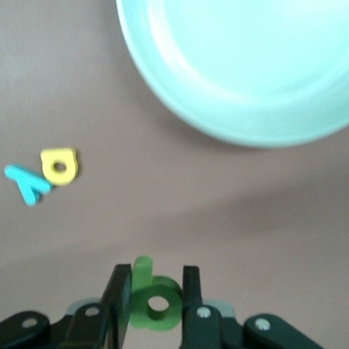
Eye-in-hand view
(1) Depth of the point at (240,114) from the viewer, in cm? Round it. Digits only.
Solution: 24
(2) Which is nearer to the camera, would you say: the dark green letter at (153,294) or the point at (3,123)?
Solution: dark green letter at (153,294)
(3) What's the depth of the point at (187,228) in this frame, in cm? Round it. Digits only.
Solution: 27
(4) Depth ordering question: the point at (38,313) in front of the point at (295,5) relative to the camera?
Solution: Yes
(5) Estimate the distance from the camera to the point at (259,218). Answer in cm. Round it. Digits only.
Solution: 27
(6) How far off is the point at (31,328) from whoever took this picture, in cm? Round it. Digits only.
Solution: 11
